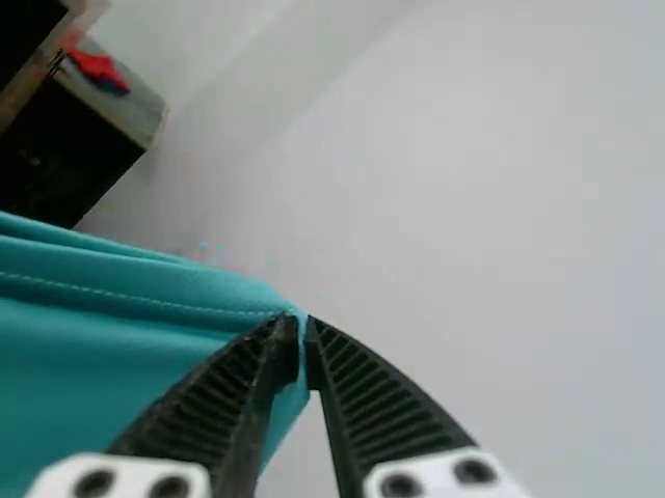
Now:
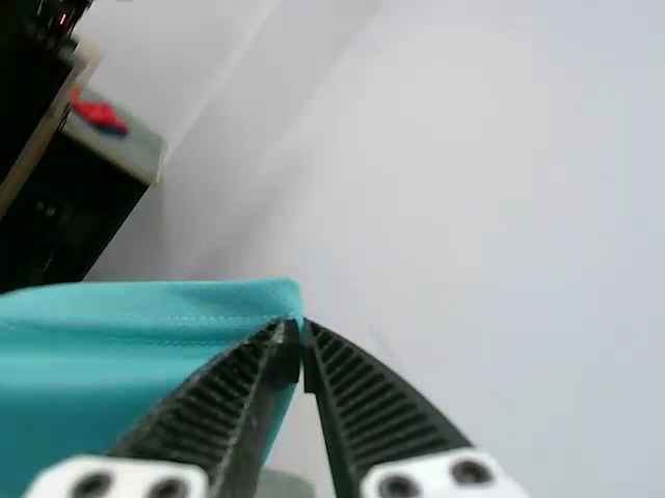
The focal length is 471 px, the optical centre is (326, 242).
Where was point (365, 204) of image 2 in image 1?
[385, 215]
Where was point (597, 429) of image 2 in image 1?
out of view
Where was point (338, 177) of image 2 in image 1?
[356, 178]
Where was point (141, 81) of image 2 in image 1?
[148, 36]
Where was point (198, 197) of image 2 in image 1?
[194, 174]
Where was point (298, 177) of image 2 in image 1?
[309, 170]
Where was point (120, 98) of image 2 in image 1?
[121, 51]
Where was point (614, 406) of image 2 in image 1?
out of view
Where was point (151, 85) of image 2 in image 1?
[158, 42]
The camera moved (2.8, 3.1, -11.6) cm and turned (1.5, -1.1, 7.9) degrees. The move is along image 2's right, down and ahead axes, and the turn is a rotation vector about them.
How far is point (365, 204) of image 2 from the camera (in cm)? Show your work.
Same point in image 1: (385, 215)
Lens distortion: small
With the camera's turn undone = (385, 215) rotated by (-1.5, 1.1, -7.9) degrees = (391, 219)
Disparity in x = 391 − 365 = 26 px
Pixels from centre = 391 − 326 = 65 px
Depth = (focal length × move right − pixels from centre × move ahead) ÷ disparity = (471 × 2.8 − 65 × (-11.6)) ÷ 26 = (1318.8 − (-754)) ÷ 26 = 2072.8 ÷ 26 = 79.7 cm
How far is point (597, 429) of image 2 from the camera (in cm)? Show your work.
Same point in image 1: out of view, so can't triangulate
Depth by eye ≈ 42.5 cm
